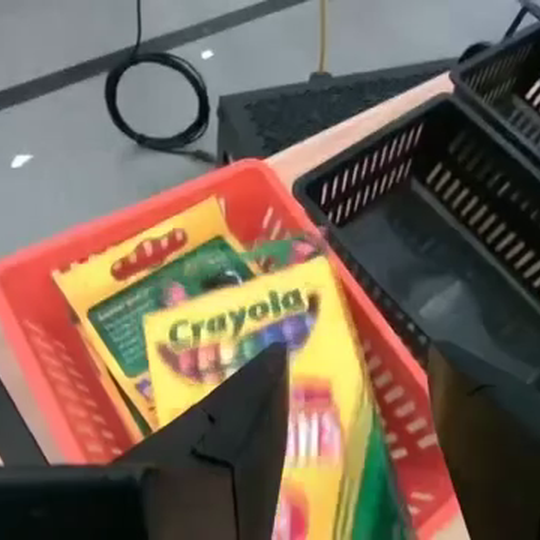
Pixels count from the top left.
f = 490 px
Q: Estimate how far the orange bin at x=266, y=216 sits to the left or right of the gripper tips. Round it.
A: 3 centimetres to the left.
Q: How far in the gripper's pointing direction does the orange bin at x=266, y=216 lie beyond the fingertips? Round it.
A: Around 11 centimetres.
